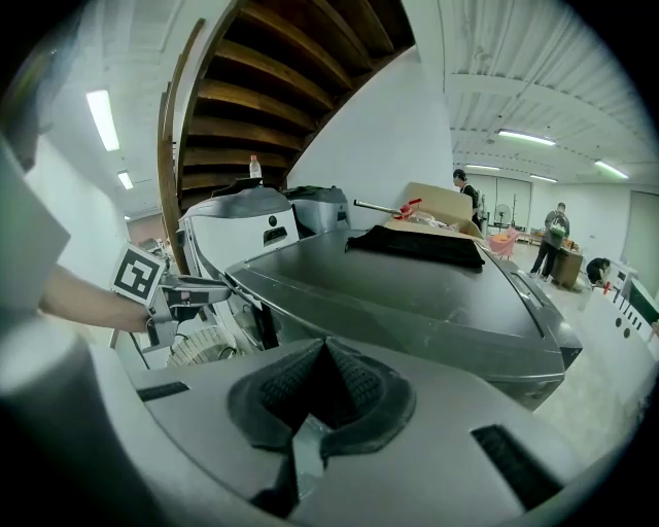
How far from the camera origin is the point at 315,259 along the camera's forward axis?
14.24 inches

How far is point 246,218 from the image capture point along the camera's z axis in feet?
1.94

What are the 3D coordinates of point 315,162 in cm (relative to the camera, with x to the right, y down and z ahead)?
(-14.6, -109.3, 153.2)

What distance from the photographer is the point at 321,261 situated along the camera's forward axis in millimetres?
343

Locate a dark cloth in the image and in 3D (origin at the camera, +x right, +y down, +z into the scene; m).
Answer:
[418,247], at (0.224, -0.036, 0.358)

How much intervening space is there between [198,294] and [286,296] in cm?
14.6

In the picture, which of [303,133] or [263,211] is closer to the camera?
[263,211]

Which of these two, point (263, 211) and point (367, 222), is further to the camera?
point (367, 222)

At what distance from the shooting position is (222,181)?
131.5 cm

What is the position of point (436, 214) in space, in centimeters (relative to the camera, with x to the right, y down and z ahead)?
(82.9, -36.7, 104.1)

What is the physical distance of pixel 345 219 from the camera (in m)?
1.32

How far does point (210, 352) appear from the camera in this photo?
2.352ft

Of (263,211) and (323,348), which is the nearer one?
(323,348)

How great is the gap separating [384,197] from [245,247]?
1.28 metres

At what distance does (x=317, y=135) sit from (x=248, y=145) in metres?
0.72

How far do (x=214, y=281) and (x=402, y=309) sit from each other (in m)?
0.33

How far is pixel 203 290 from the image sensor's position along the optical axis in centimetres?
20.7

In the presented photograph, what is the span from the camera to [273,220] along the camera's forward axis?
27.70 inches
